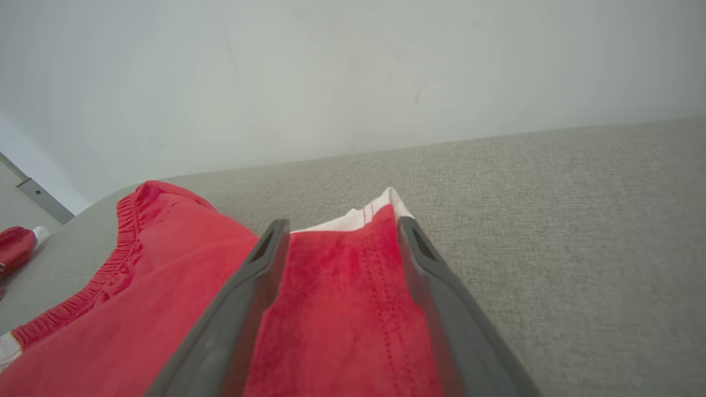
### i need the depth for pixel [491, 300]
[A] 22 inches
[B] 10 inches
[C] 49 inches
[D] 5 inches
D

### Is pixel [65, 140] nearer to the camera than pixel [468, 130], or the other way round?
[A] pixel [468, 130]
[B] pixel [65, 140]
A

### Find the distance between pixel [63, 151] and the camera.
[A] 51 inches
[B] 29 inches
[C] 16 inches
B

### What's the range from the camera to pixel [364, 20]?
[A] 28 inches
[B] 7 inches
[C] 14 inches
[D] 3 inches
C

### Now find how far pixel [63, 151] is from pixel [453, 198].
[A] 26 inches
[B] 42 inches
B

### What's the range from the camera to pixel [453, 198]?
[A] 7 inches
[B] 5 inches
A

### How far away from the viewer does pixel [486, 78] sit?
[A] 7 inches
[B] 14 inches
B

